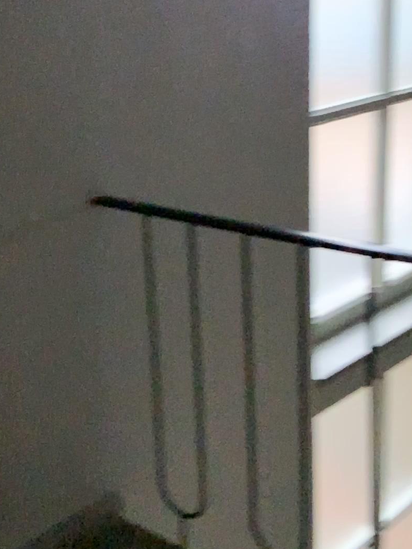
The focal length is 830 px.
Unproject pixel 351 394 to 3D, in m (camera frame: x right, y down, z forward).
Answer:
(0.58, 0.48, 3.43)

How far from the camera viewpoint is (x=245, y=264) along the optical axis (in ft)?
6.68

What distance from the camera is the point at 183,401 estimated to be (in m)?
2.47

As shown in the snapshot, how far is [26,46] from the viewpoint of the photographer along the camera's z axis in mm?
1825

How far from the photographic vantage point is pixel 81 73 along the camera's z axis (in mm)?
1958

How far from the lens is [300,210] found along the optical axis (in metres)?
2.73

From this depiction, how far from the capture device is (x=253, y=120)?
2.47 metres

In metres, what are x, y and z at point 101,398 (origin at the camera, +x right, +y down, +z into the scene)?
(-0.28, 0.33, 2.25)

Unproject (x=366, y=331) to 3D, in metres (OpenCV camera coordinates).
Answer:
(0.63, 0.22, 3.37)

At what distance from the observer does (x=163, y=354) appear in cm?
238

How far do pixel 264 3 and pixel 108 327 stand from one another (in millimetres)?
1044

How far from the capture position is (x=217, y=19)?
7.43 ft

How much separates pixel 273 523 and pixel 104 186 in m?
0.99

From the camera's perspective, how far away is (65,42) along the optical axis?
190 centimetres
